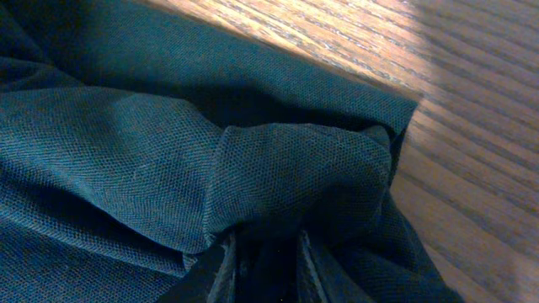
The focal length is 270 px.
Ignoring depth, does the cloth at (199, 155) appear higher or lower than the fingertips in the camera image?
Higher
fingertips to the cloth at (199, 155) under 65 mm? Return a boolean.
True
